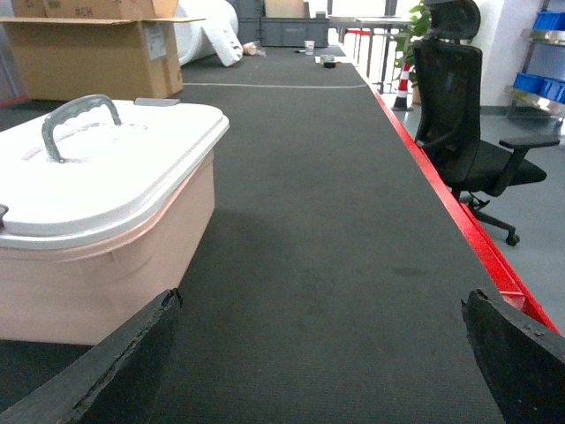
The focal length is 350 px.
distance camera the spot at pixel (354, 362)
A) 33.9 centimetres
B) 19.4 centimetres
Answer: A
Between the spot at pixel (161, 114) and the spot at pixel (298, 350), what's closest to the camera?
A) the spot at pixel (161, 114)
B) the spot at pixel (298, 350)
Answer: B
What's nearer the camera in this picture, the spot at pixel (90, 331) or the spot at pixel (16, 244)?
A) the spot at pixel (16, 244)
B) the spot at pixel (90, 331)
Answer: A
